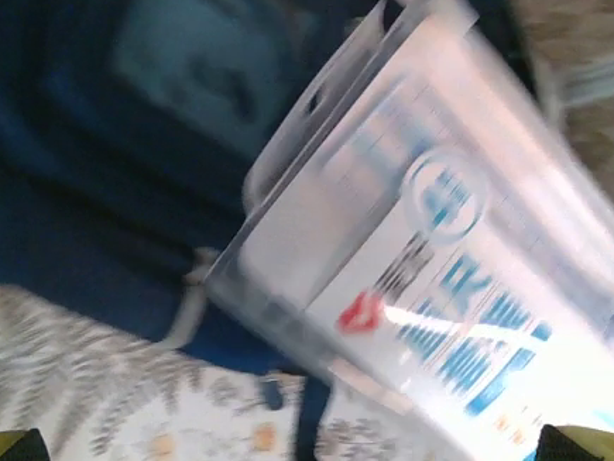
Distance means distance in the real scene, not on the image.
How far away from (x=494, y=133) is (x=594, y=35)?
33.06 inches

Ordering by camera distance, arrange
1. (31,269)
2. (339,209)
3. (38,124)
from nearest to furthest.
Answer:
(339,209), (38,124), (31,269)

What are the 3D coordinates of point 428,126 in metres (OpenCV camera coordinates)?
(0.029, -0.025, 0.133)

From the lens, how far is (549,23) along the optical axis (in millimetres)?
820

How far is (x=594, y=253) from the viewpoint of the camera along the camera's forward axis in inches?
5.95

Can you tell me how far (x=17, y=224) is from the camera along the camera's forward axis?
19.5cm

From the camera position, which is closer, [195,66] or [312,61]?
[195,66]

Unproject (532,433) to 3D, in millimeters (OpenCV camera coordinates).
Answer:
(61, 55, 149)

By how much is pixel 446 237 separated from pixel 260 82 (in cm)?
12.9

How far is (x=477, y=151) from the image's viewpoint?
0.14 metres

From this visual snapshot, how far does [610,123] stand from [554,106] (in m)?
0.12

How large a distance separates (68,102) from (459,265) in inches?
5.24

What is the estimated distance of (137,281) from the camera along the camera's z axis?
232 millimetres

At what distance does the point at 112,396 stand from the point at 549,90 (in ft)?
2.62

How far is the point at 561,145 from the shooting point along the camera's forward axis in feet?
0.48

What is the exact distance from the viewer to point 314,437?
0.36 m

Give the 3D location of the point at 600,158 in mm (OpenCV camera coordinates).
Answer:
(461, -112, 886)

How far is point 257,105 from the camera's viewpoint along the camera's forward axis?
0.23m

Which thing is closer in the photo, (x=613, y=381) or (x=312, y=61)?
(x=613, y=381)

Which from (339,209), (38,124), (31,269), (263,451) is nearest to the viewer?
(339,209)

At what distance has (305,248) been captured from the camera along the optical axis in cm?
12.6

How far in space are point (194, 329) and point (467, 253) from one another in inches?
6.14
